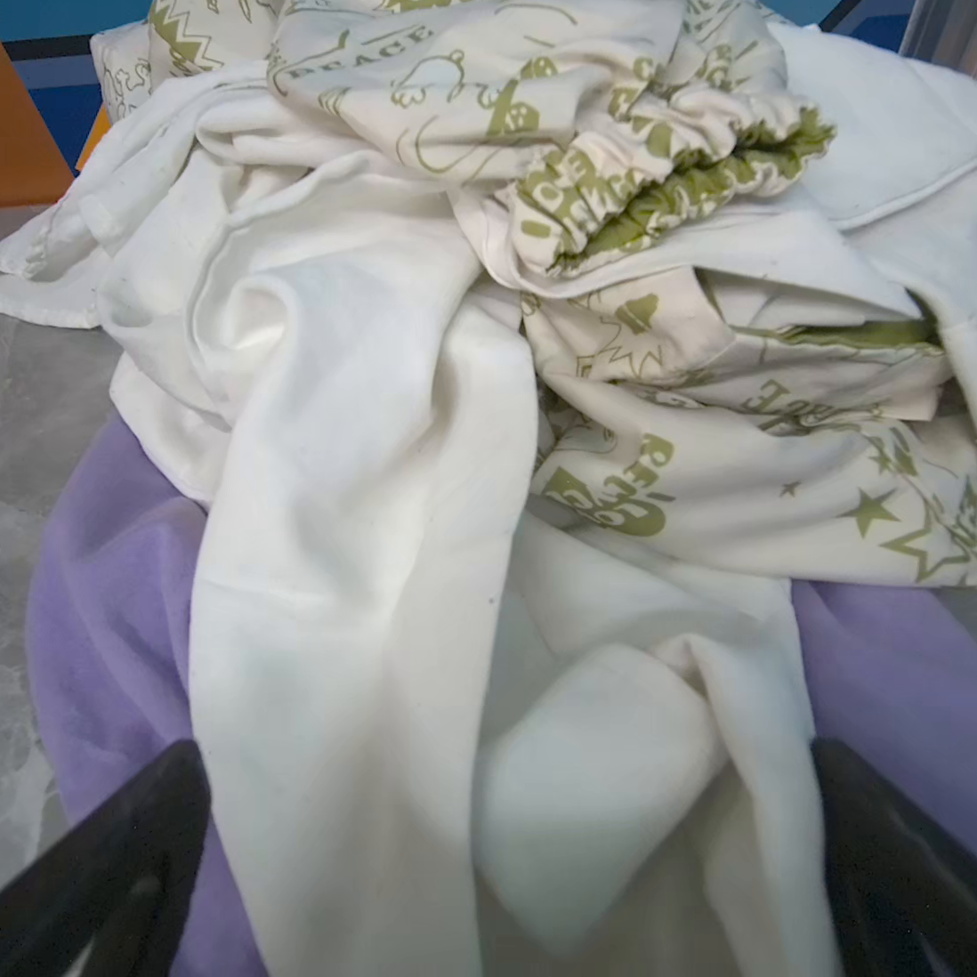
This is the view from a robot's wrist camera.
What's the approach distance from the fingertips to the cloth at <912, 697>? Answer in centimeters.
3.4 cm

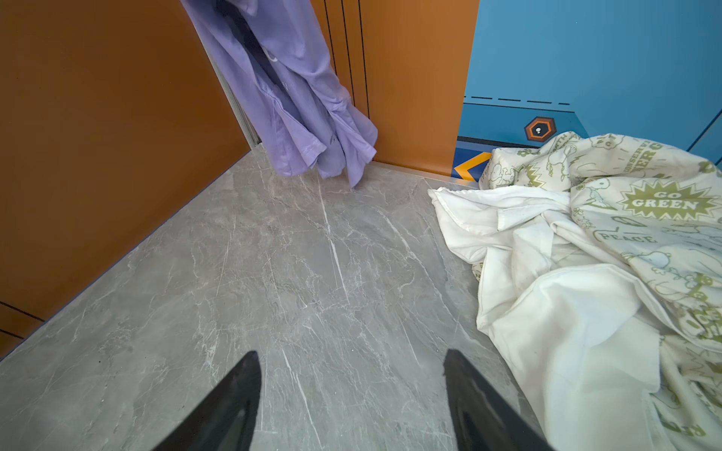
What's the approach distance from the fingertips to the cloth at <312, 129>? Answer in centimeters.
38.5 cm

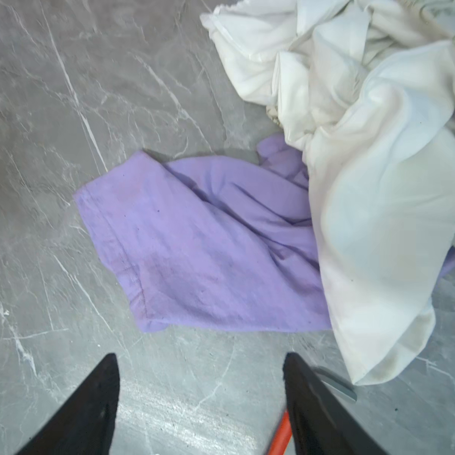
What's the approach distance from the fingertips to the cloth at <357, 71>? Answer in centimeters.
21.3 cm

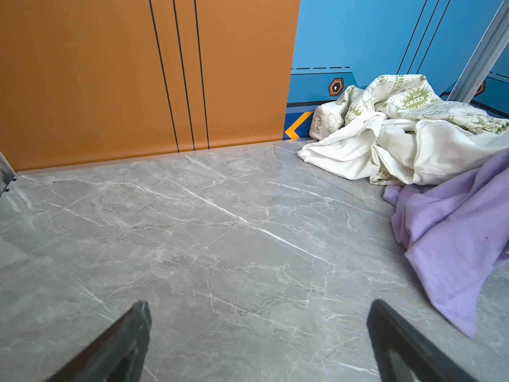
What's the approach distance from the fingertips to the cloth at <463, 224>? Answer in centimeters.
17.6 cm

